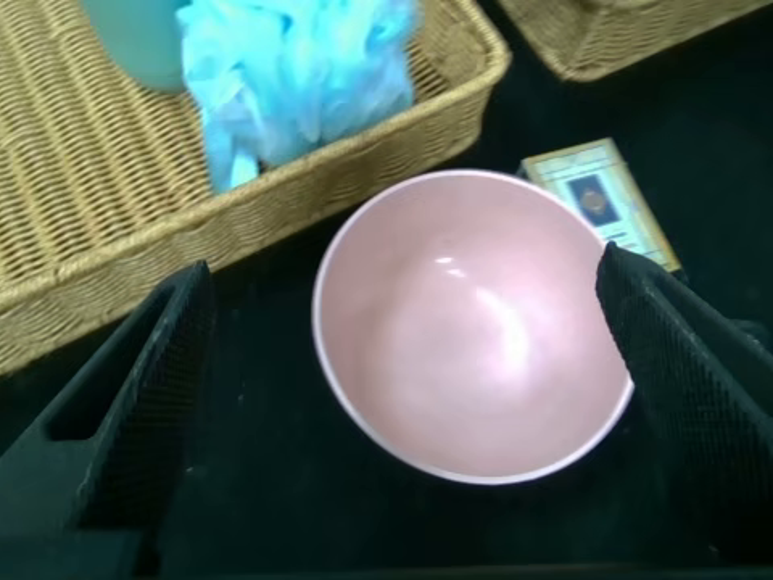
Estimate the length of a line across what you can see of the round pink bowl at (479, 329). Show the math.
Real size ≈ 14.7 cm
Edges: (437, 172), (496, 484)
Size in pixels = √((496 − 437)² + (484 − 172)²) = 318 px
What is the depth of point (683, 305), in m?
0.095
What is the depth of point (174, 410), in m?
0.095
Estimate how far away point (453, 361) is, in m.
0.290
